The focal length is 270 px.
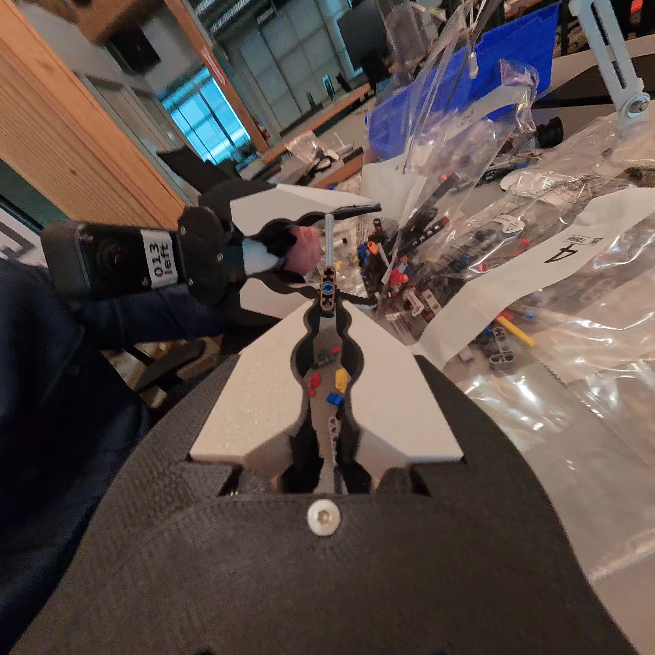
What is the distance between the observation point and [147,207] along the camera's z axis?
632 mm

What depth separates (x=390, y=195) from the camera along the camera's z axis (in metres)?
0.247

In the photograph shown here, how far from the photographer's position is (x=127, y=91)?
3.963 m

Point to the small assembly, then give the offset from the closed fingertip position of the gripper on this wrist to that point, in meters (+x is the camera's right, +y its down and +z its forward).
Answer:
(327, 289), offset (0.000, -0.005, -0.011)

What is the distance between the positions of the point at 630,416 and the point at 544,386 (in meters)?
0.037

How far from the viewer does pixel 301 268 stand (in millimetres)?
245

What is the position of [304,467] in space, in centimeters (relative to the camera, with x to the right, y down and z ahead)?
(-1.8, 10.9, 21.4)

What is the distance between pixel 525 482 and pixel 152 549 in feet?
0.238

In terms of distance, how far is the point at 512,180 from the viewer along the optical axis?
0.333m

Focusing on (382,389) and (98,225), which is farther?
(98,225)

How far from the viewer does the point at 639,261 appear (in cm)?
17.2

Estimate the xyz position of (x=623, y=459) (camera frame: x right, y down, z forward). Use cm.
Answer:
(14.0, 6.3, 13.1)

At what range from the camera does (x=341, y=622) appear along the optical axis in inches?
1.52

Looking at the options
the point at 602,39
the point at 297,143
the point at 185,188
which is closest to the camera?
the point at 602,39

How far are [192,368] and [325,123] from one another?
179.9 cm

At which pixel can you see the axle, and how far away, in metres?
(329, 241), 0.154 metres

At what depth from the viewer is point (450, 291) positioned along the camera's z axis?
244 mm

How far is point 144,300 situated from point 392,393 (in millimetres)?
415

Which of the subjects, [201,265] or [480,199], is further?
[480,199]
